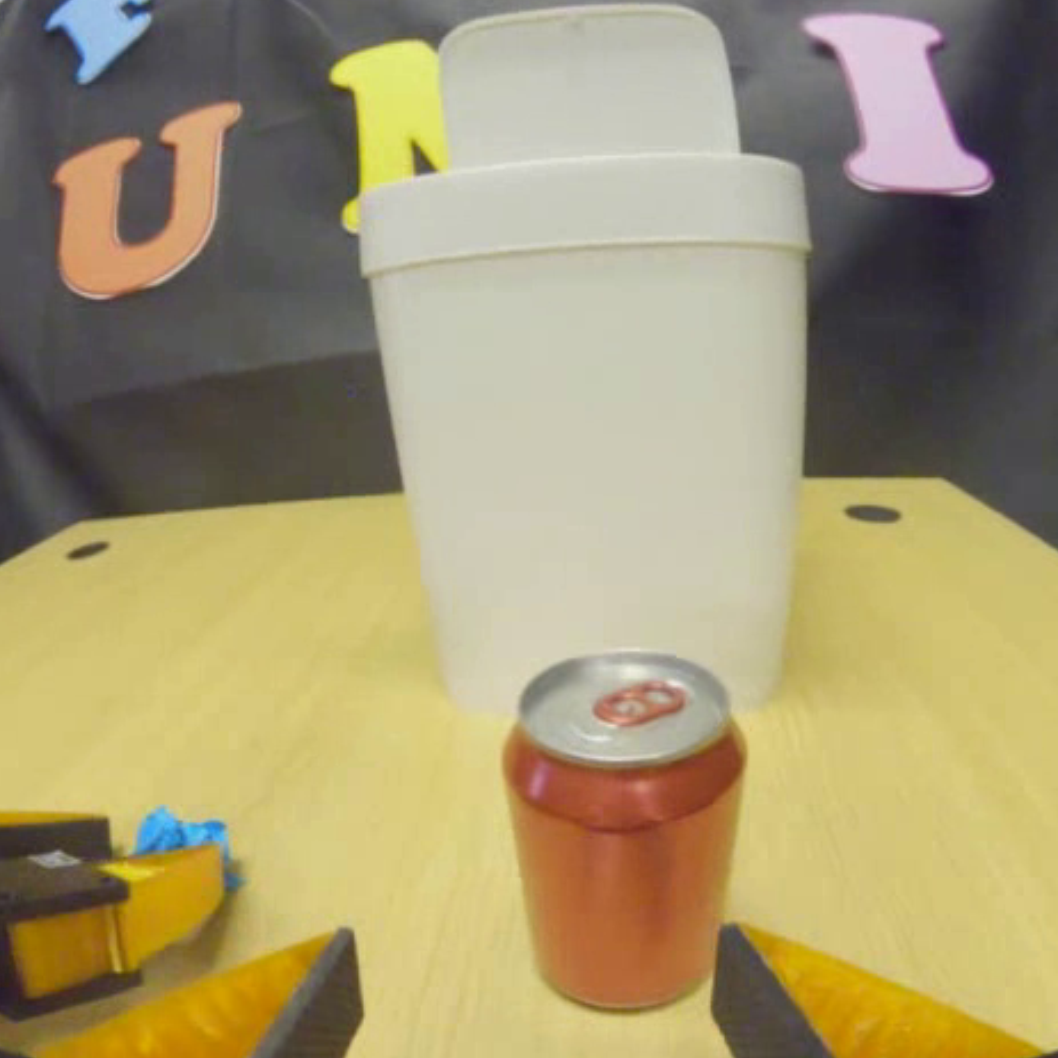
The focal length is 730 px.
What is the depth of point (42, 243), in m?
0.730
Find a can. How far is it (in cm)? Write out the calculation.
Position in the image: (627, 743)
Edges: (515, 830), (734, 830)
Apparent size = 734 - 515 = 219 px
Physical size ≈ 5.9 cm
Depth = focal length · physical size / apparent size = 730 · 5.9 / 219 = 19.7 cm
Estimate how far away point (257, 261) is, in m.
0.737
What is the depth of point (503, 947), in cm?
24.3
